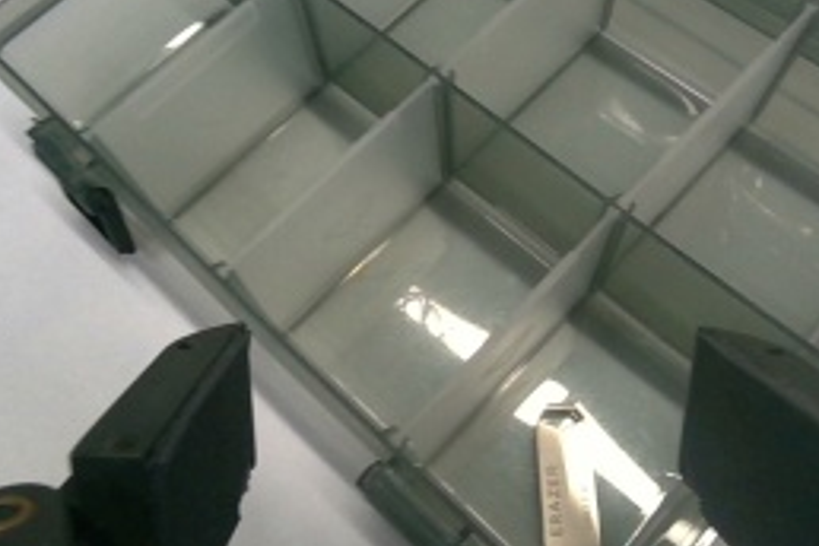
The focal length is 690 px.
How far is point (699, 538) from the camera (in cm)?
11.2
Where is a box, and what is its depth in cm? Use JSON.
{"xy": [449, 122], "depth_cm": 15.9}
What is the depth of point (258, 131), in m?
0.190
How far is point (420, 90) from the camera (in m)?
0.145
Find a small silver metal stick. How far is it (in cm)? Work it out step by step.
Location: (566, 487)
Edges: (541, 494), (595, 490)
Apparent size = √((595 − 541)² + (494 − 490)²) = 54 px
Physical size ≈ 1.2 cm
Distance from the camera = focal length × physical size / apparent size = 690 × 1.2 / 54 = 15.3 cm
